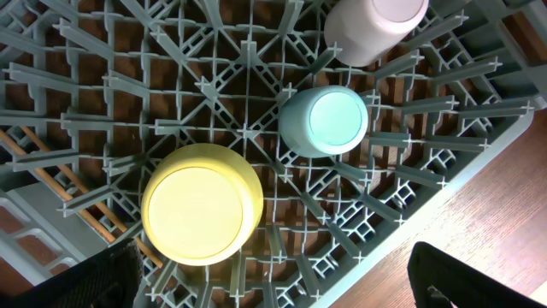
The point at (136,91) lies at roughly 11 inches from the camera.
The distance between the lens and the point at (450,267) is 3 inches.
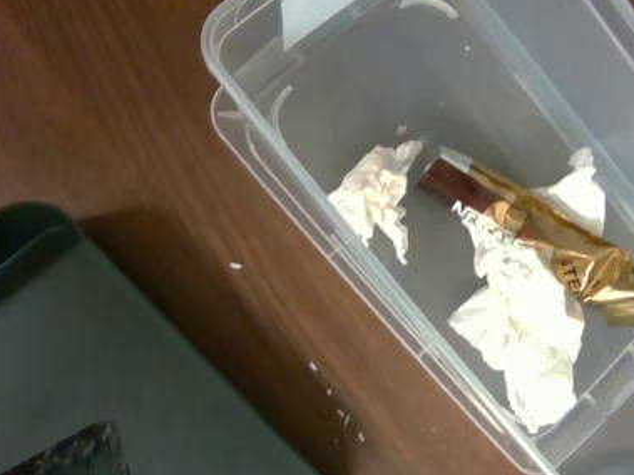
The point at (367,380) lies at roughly 13 inches from the camera.
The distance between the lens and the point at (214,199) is 13 inches.
